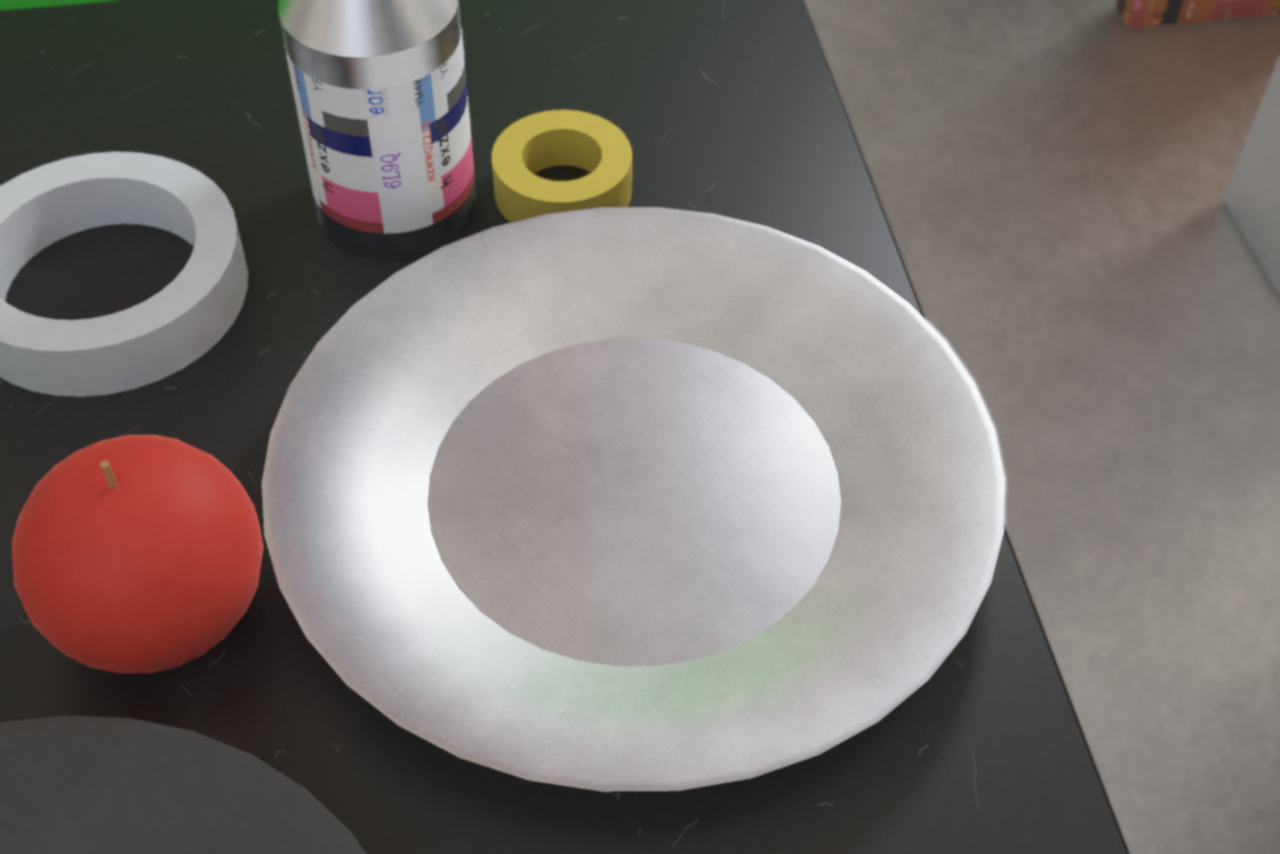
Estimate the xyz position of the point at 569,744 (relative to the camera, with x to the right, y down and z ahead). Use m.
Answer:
(-0.021, 0.093, 0.465)

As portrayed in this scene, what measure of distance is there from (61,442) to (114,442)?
9.2 centimetres

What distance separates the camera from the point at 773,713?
1.558 ft

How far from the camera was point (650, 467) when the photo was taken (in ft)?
1.800

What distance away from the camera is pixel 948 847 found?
464mm

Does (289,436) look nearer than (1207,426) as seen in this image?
Yes

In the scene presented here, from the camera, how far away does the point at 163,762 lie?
1.501 feet

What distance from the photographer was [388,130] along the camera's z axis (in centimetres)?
56.9

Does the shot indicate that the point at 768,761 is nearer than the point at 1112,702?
Yes

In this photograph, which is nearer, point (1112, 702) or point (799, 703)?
point (799, 703)

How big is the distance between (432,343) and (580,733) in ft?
0.555

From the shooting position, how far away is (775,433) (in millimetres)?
559

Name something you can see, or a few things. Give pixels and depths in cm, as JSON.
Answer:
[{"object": "plate", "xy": [633, 499], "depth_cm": 54.0}]

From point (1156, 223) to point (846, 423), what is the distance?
61.81 inches

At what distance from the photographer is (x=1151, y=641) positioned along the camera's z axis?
1600 millimetres

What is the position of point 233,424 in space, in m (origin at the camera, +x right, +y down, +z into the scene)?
(-0.144, -0.001, 0.564)

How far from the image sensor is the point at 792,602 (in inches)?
20.22

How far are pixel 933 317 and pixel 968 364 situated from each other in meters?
0.081
